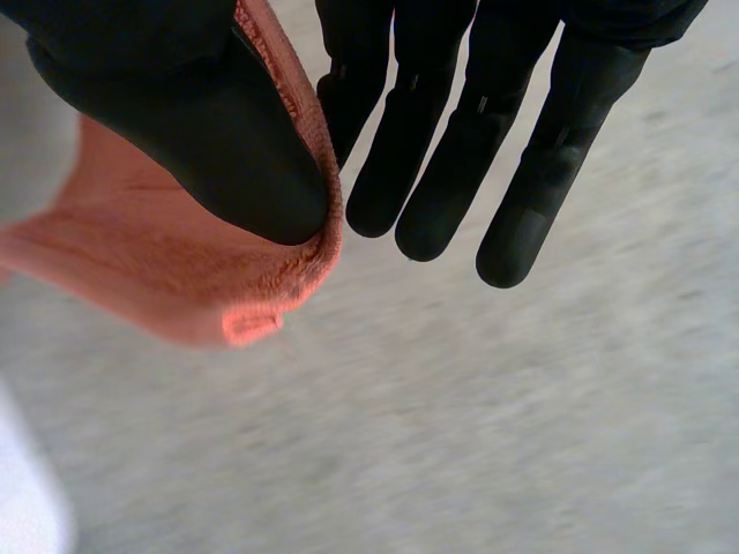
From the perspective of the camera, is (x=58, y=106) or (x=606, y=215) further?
(x=606, y=215)

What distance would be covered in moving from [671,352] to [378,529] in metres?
0.455

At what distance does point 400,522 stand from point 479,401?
180mm

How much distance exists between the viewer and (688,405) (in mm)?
623

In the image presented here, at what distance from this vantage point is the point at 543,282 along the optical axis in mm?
574

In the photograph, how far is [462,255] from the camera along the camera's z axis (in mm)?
553

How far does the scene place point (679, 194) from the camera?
0.599m

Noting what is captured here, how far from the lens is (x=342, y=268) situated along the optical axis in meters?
0.530

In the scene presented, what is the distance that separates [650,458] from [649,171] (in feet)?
1.280

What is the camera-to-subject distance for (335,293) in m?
0.529

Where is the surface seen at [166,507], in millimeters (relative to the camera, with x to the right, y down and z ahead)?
(-225, 266, 511)

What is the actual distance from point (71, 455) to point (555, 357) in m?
0.580

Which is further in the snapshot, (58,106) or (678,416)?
(678,416)

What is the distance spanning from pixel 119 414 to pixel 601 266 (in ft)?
1.986

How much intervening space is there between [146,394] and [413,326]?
0.312m

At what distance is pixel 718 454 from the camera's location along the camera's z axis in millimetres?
636

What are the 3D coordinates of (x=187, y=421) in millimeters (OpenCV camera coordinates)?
(-200, 167, 509)

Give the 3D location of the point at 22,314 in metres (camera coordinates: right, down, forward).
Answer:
(-0.358, 0.043, 0.471)

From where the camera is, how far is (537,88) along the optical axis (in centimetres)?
55.5

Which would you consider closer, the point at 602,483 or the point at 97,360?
the point at 97,360

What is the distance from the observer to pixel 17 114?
0.457 meters
